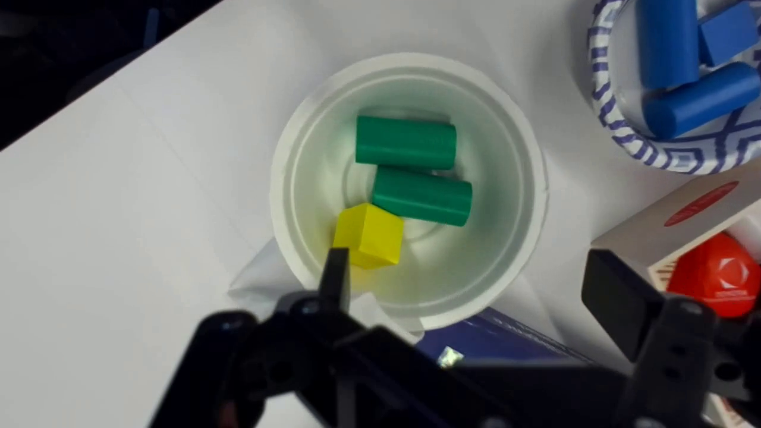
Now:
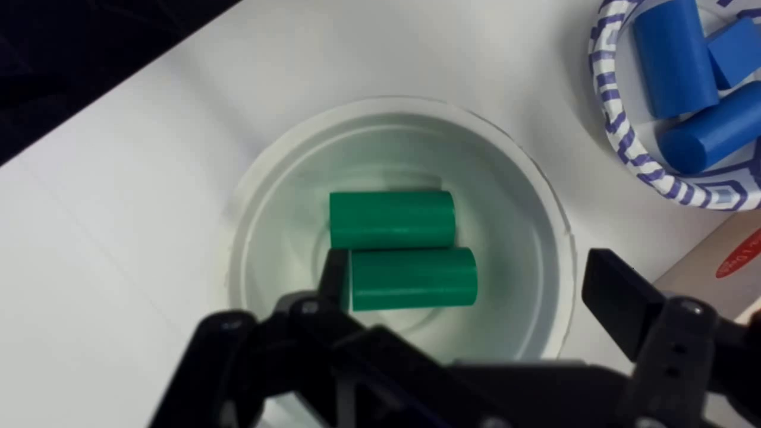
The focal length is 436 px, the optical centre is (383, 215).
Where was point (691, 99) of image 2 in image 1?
[675, 75]
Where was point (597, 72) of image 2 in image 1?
[592, 46]
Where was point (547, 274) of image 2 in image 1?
[522, 207]
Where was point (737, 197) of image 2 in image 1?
[694, 163]
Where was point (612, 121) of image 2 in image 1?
[597, 90]
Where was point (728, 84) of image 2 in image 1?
[712, 63]
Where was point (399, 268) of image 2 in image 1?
[408, 191]
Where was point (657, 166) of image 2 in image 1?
[630, 131]
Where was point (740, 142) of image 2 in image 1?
[713, 115]
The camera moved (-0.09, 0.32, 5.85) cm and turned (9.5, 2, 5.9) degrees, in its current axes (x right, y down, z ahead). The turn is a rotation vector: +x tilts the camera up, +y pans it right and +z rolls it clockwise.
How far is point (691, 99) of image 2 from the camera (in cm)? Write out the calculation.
In image 1: (675, 75)
Lens distortion: small
Corrected for the turn = (675, 75) rotated by (-9.5, -2, -5.9) degrees = (631, 127)
Shift in x = 631 - 691 = -60 px
Pixels from centre = 631 - 383 = 248 px
Depth = (focal length × move right - pixels from centre × move ahead) / shift = (436 × (-0.09) - 248 × 5.85) / (-60) = (-39.24 - 1450.8) / (-60) = -1490.04 / (-60) = 24.8 cm
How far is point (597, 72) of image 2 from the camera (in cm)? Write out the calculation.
In image 1: (592, 46)
Lens distortion: small
Corrected for the turn = (592, 46) rotated by (-9.5, -2, -5.9) degrees = (550, 108)
Shift in x = 550 - 597 = -47 px
Pixels from centre = 550 - 383 = 167 px
Depth = (focal length × move right - pixels from centre × move ahead) / shift = (436 × (-0.09) - 167 × 5.85) / (-47) = (-39.24 - 976.95) / (-47) = -1016.19 / (-47) = 21.6 cm
